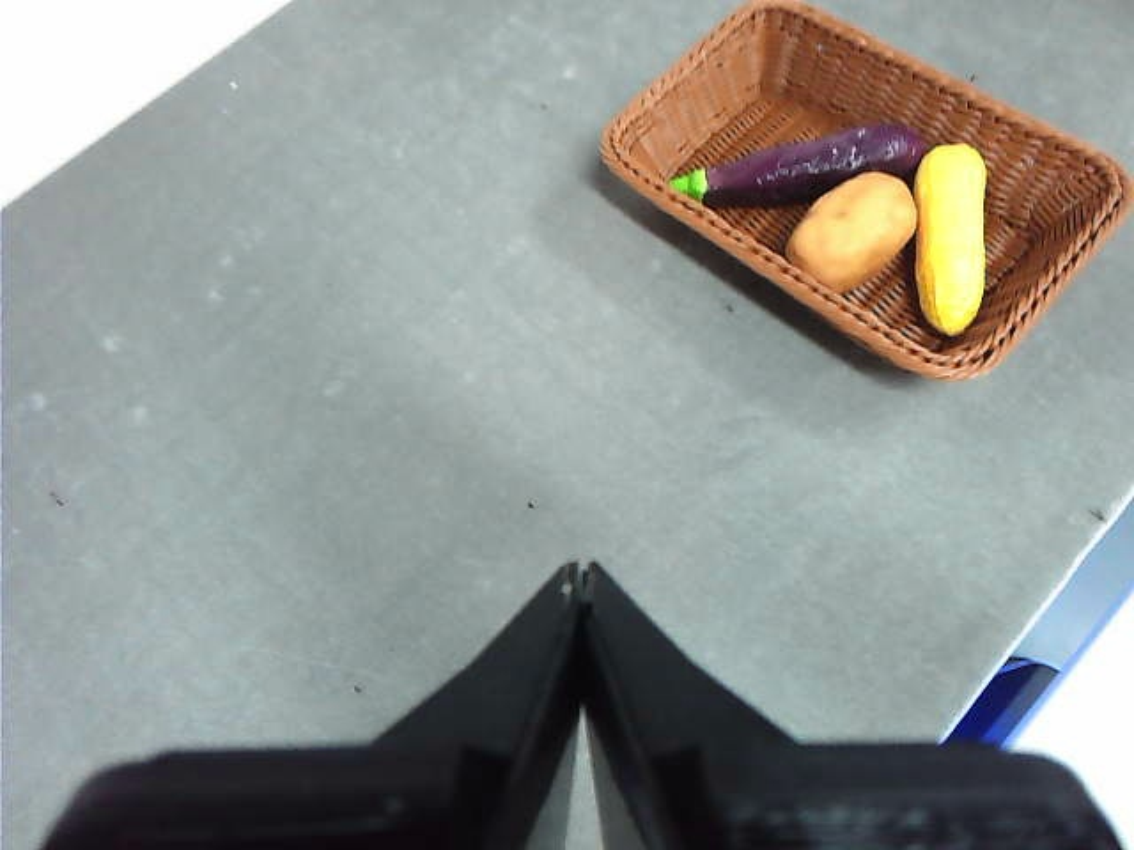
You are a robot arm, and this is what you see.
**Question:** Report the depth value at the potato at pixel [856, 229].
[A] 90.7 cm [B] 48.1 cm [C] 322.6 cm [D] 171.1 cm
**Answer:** B

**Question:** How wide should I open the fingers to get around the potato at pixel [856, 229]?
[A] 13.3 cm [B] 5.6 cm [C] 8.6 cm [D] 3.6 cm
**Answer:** B

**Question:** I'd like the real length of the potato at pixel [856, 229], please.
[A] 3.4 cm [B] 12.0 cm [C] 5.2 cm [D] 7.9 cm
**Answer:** D

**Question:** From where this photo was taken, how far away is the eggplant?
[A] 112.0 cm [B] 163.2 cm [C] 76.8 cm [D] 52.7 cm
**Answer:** D

